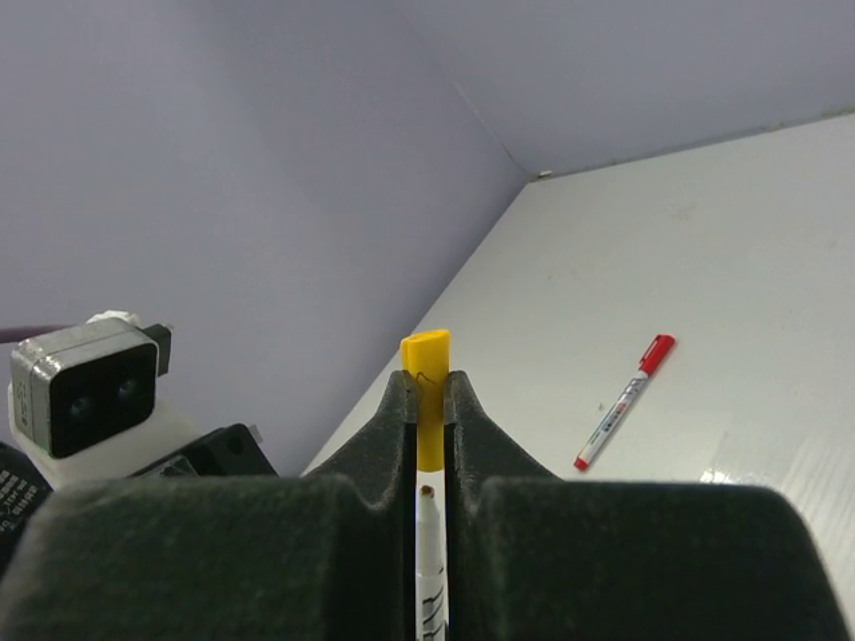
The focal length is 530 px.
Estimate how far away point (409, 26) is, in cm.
82.8
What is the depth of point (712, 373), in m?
0.41
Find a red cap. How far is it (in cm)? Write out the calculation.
Pixel: (660, 346)
Edge pixels: (643, 370), (668, 336)
Span in pixels = √((668 - 643)² + (370 - 336)²) = 42 px
Real span ≈ 3.8 cm
Distance = focal length · real span / span in pixels = 530 · 3.8 / 42 = 48.0 cm
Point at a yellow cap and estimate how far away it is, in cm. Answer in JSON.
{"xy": [422, 350], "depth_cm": 14.0}
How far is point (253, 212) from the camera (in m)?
0.74
